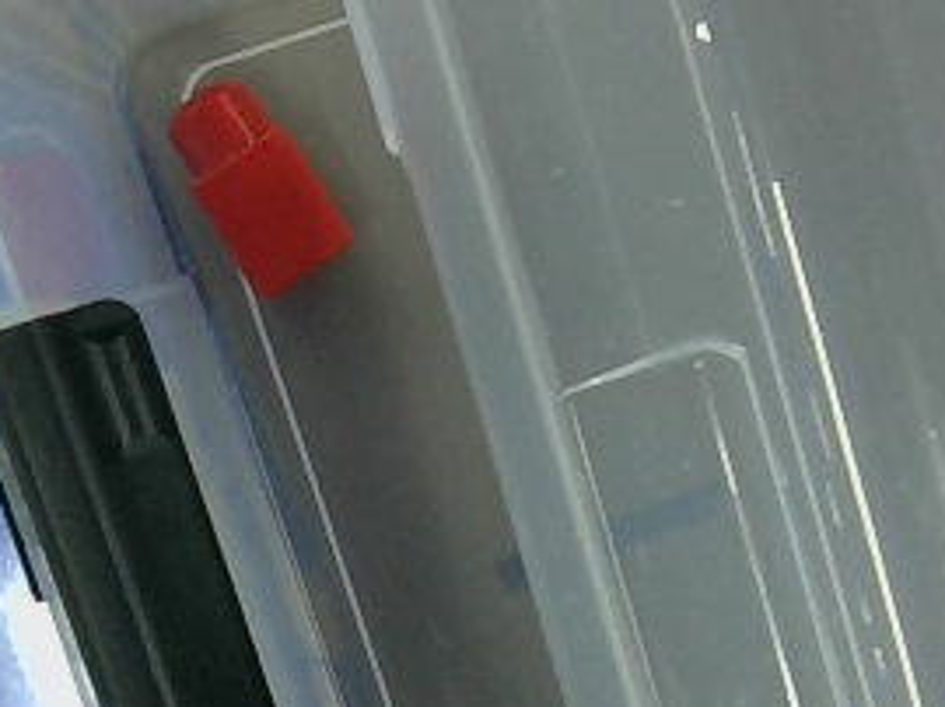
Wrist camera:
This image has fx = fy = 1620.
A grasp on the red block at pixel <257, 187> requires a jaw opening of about 30 millimetres.
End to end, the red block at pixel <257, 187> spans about 58 millimetres.
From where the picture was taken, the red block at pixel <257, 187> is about 442 millimetres away.
